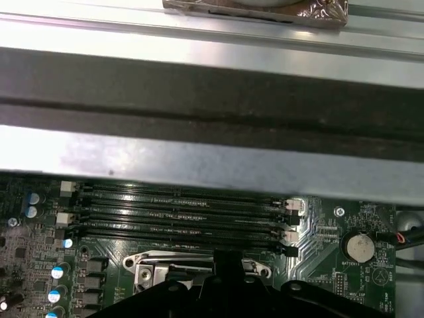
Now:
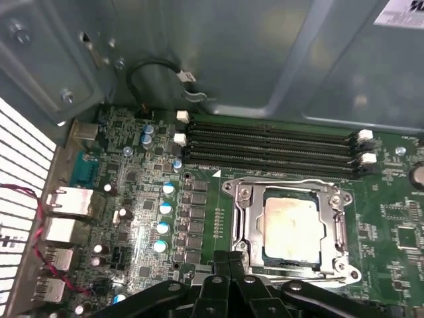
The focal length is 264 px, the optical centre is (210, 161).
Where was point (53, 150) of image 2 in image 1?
out of view
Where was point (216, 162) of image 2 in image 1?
[118, 233]
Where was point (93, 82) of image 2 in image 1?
out of view
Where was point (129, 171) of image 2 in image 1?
[18, 246]
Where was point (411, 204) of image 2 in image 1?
[338, 276]
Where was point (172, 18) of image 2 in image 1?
out of view
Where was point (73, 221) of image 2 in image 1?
out of view
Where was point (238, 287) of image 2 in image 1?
on the gripper
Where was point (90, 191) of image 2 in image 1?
out of view
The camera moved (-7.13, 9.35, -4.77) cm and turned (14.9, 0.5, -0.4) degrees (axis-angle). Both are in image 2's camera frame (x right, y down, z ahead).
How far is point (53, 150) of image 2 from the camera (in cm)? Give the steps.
Match in image 1: out of view, so can't triangulate
Depth ≈ 16.7 cm
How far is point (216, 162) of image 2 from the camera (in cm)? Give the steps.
Match in image 1: (118, 233)
Lens distortion: small
With the camera's turn undone = (118, 233) rotated by (-14.9, -0.5, 0.4) degrees = (104, 314)
Shift in y = 314 − 162 = 152 px
Pixels from centre = 314 − 161 = 153 px
Depth = (focal length × move down − pixels from centre × move ahead) ÷ shift = (264 × 9.35 − 153 × (-4.77)) ÷ 152 = (2468.4 − (-729.81)) ÷ 152 = 3198.21 ÷ 152 = 21.0 cm
